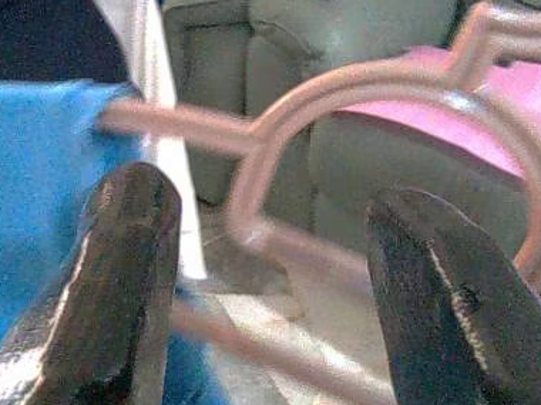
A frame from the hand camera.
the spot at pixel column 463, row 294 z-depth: 69 millimeters
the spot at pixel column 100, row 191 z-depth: 89 millimeters
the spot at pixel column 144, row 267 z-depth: 69 millimeters
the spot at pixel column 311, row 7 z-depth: 1029 millimeters
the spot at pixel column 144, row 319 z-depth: 64 millimeters
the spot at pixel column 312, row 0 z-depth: 1040 millimeters
